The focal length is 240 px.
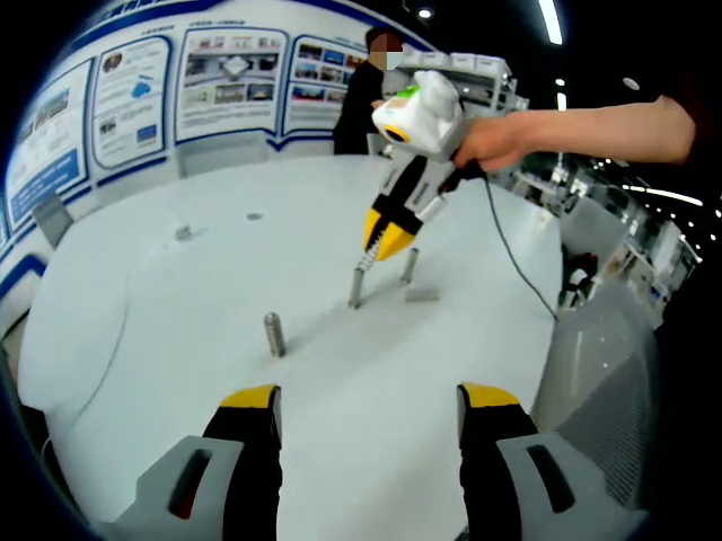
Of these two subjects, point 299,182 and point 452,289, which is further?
point 299,182

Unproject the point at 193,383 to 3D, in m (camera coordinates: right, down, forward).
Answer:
(-0.177, 0.111, 0.182)

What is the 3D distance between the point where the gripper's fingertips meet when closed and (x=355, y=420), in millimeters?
110

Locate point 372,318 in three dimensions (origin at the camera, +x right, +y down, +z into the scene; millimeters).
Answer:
(10, 54, 302)

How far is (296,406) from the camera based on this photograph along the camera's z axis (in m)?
0.20

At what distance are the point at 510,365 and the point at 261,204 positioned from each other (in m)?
0.61

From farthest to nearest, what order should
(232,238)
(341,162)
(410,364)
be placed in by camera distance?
(341,162)
(232,238)
(410,364)

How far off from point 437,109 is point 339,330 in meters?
0.26

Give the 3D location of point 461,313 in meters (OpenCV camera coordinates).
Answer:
(0.144, 0.056, 0.333)

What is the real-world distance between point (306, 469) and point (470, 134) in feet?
1.14

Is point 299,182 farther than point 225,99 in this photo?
No

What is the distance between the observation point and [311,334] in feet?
0.88

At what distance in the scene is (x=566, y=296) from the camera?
805 millimetres

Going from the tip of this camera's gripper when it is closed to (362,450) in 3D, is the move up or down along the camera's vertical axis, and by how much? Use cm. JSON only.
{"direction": "down", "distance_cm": 9.5}

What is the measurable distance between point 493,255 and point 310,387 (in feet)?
1.61

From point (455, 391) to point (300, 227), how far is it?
40.1 cm

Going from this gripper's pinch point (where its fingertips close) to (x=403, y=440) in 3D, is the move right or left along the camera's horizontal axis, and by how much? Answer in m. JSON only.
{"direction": "right", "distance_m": 0.032}

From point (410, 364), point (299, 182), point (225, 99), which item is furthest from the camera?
point (225, 99)

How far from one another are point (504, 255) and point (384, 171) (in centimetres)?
69.1

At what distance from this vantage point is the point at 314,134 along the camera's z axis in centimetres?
216.3

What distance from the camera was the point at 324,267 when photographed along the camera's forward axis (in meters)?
0.37

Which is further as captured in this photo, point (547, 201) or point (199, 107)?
point (547, 201)

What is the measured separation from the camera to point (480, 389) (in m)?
0.09

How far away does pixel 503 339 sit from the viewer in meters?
0.30

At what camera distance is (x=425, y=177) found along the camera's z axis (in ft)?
0.73

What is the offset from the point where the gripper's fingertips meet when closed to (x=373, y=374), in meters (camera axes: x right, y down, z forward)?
(0.006, 0.045, 0.122)

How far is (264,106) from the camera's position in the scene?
1617 millimetres
